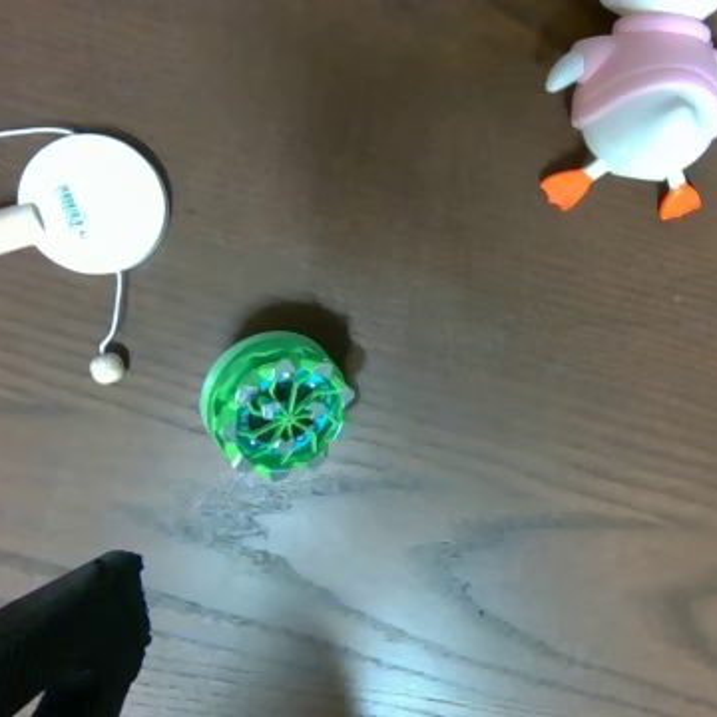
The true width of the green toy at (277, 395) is 4.8 cm.
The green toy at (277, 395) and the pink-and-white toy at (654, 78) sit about 16.8 cm from each other.
